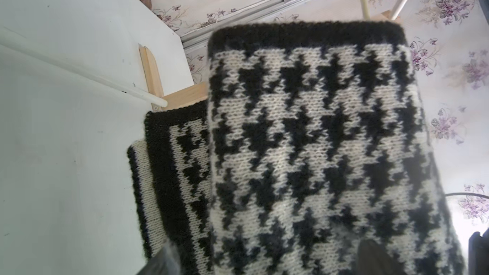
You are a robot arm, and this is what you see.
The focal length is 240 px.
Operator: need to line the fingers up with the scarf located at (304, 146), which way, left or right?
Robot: right
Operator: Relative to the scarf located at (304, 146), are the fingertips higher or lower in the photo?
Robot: lower
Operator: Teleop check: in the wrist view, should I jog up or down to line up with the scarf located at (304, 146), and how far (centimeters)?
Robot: up by 2.7 centimetres
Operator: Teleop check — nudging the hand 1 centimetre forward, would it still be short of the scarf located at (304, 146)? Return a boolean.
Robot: true
